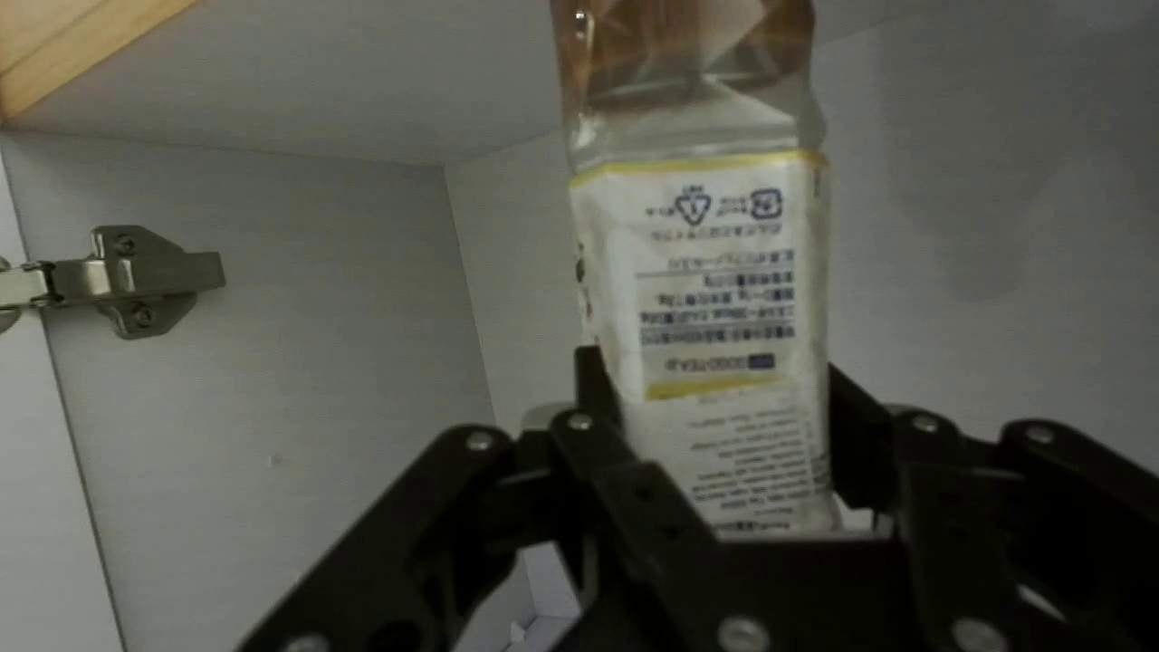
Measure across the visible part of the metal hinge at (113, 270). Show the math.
Real span ≈ 4.3 cm
Opposite edges: (113, 225), (113, 323)
Apparent span = 323 - 225 = 98 px
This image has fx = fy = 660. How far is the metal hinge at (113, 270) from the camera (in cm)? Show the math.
Depth = focal length * real span / apparent span = 660 * 4.3 / 98 = 29.0 cm
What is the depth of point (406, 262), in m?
0.44
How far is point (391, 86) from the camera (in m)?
0.30
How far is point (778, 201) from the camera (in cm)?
13.3
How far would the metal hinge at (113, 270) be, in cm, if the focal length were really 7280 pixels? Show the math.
Depth = focal length * real span / apparent span = 7280 * 4.3 / 98 = 319.4 cm
